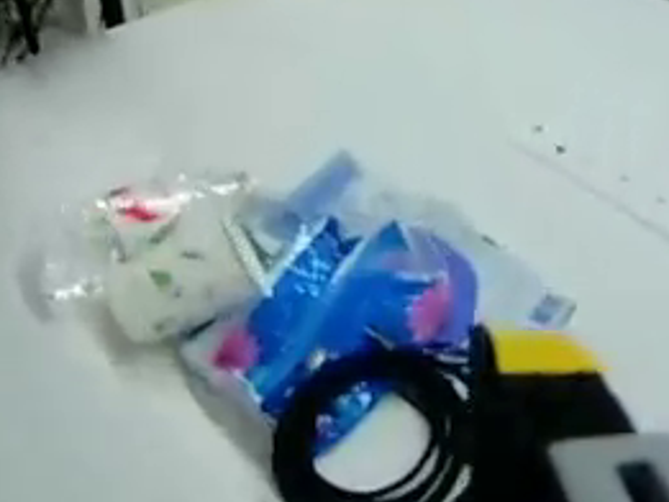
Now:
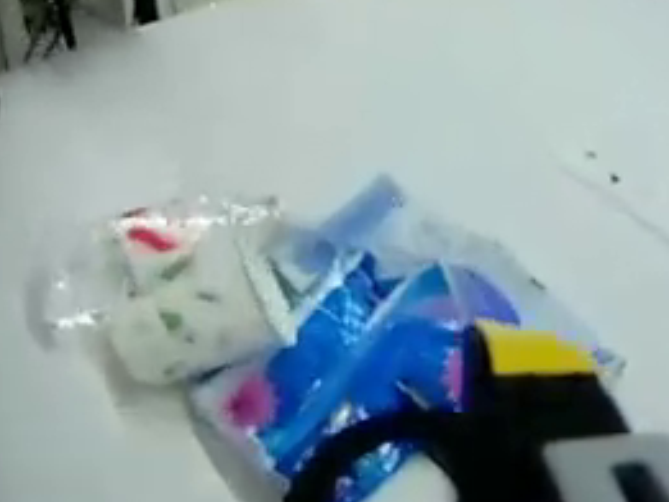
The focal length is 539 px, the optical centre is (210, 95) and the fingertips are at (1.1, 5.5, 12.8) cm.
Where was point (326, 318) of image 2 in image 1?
[297, 276]
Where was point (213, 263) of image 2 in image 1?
[196, 227]
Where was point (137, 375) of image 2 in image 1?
[131, 334]
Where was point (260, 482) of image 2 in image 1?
[253, 426]
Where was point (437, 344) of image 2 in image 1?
[398, 293]
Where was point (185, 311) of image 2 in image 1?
[173, 269]
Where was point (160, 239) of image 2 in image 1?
[144, 212]
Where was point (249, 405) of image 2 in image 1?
[234, 357]
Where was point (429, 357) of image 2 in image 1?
[392, 305]
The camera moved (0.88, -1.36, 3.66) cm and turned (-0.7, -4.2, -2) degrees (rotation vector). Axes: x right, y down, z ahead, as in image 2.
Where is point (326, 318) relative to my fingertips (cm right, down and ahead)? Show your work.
In image 1: (297, 276)
Lens distortion: too large to triangulate
Depth by eye ≈ 27.3 cm
Right of the camera ≈ 6.4 cm
Down from the camera ≈ 12.3 cm
Offset = (right, down, depth) - fingertips = (6.4, 12.3, 27.3) - (1.1, 5.5, 12.8) = (5.3, 6.8, 14.5) cm
If I closed now, would that point be between the fingertips? no
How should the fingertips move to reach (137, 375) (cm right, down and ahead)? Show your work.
In image 1: (131, 334)
Lens distortion: too large to triangulate
Depth by eye ≈ 24.6 cm
Right of the camera ≈ -3.7 cm
Down from the camera ≈ 14.3 cm
Offset = (right, down, depth) - fingertips = (-3.7, 14.3, 24.6) - (1.1, 5.5, 12.8) = (-4.8, 8.8, 11.8) cm
If I closed now, would that point be between the fingertips? no
